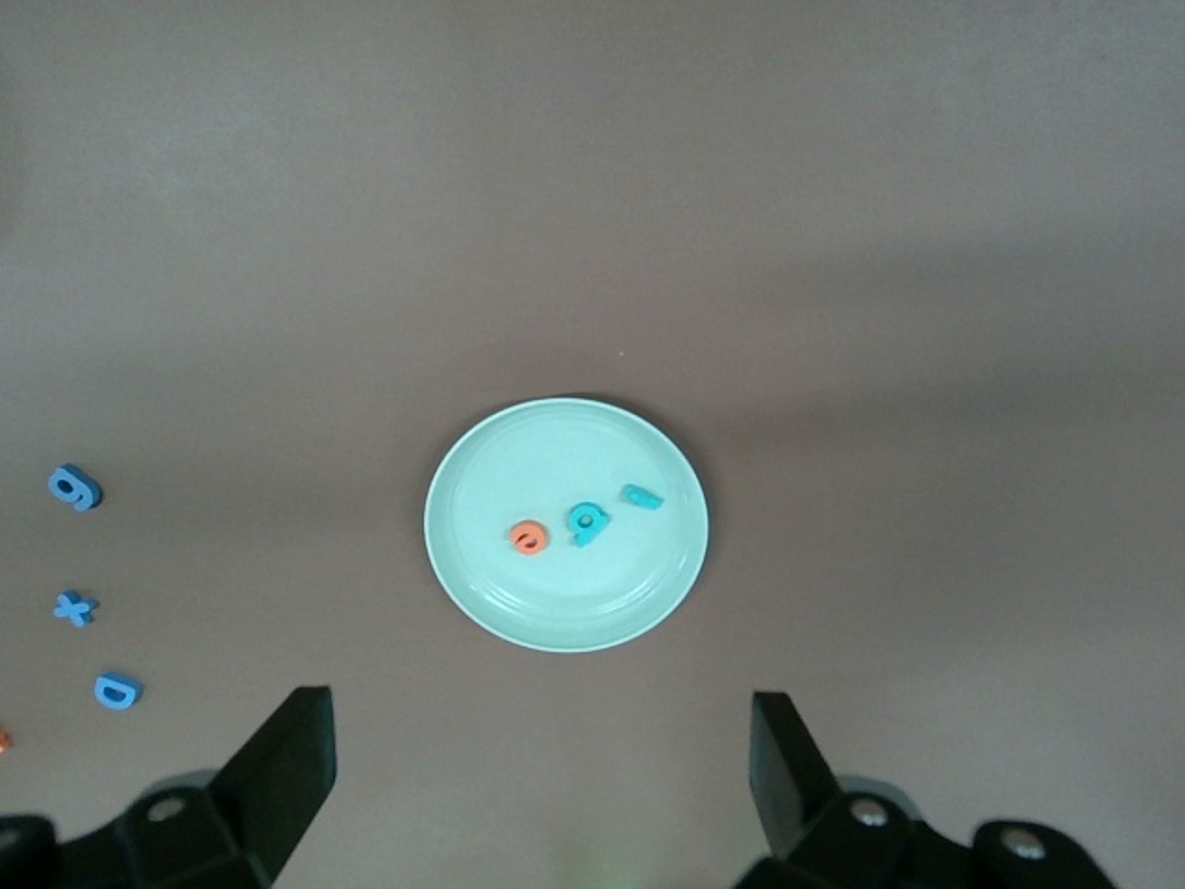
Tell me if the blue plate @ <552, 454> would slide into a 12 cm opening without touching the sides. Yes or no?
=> no
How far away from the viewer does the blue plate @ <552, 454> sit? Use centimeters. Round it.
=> 51
